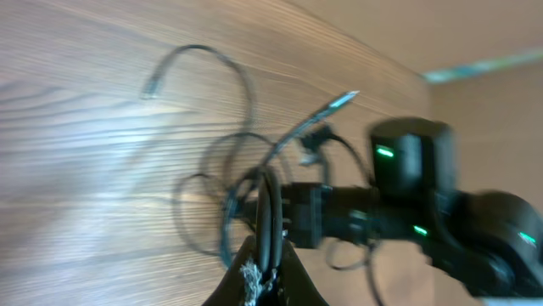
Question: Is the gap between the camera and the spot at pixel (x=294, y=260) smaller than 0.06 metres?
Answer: No.

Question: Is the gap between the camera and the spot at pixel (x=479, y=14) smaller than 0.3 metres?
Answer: No.

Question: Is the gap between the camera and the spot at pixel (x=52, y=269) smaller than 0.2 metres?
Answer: No.

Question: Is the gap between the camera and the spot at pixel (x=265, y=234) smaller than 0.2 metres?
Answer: Yes.

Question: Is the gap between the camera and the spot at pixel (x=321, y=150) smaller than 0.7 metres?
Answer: Yes.

